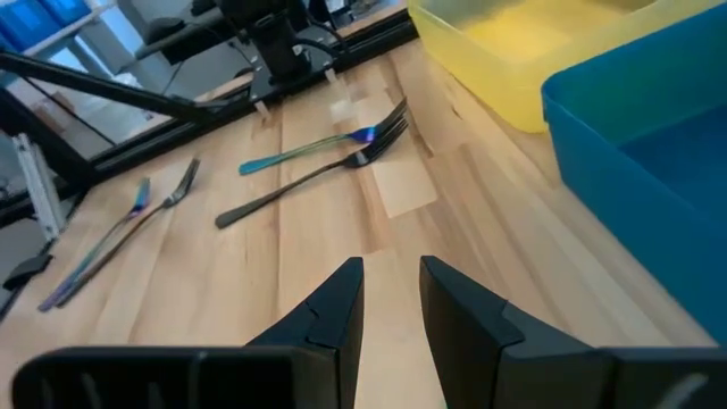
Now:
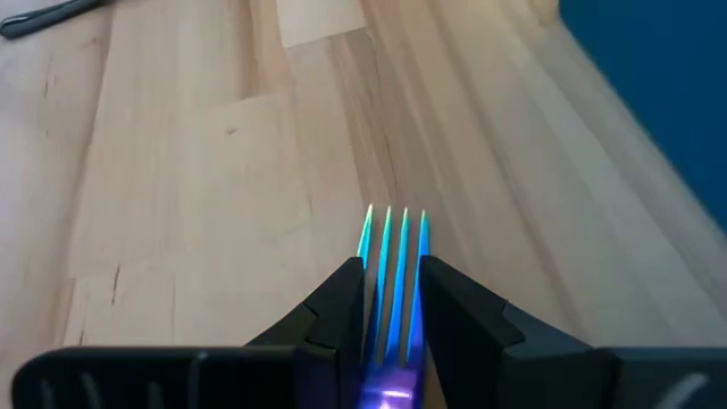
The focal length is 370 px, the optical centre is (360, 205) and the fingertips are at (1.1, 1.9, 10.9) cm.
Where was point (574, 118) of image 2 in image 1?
[579, 245]
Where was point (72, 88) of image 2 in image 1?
[261, 253]
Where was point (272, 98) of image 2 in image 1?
[385, 251]
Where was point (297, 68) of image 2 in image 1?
[398, 231]
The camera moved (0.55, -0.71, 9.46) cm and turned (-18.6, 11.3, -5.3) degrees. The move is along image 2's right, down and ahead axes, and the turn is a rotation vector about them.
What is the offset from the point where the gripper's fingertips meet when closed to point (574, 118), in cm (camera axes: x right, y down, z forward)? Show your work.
Same point in image 1: (579, 245)
Lens distortion: small
Without the rotation = (579, 245) rotated by (18.6, -11.3, 5.3) degrees = (492, 141)
Parallax in x = 492 - 574 = -82 px
Pixels from centre = 492 - 360 = 132 px
Depth = (focal length * move right - pixels from centre * move ahead) / parallax = (370 * 0.55 - 132 * 9.46) / (-82) = (203.5 - 1248.72) / (-82) = -1045.22 / (-82) = 12.7 cm
Right of the camera = (x - centre x) * depth / focal length = (574 - 360) * 12.7 / 370 = 7.3 cm
Down from the camera = (y - centre y) * depth / focal length = (118 - 205) * 12.7 / 370 = -3.0 cm
Offset = (right, down, depth) - fingertips = (7.3, -3.0, 12.7) - (1.1, 1.9, 10.9) = (6.2, -4.9, 1.8) cm
Would the fingertips close on that exact spot? no
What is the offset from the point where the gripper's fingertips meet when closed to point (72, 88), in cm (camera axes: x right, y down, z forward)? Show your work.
Same point in image 1: (261, 253)
Lens distortion: small
Without the rotation = (261, 253) rotated by (18.6, -11.3, 5.3) degrees = (176, 116)
Parallax in x = 176 - 72 = 104 px
Pixels from centre = 176 - 360 = -184 px
Depth = (focal length * move right - pixels from centre * move ahead) / parallax = (370 * 0.55 - (-184) * 9.46) / 104 = (203.5 - (-1740.64)) / 104 = 1944.14 / 104 = 18.7 cm
Right of the camera ≈ -14.8 cm
Down from the camera ≈ -6.0 cm
Offset = (right, down, depth) - fingertips = (-14.8, -6.0, 18.7) - (1.1, 1.9, 10.9) = (-15.9, -7.9, 7.8) cm
Would the fingertips close on that exact spot? no
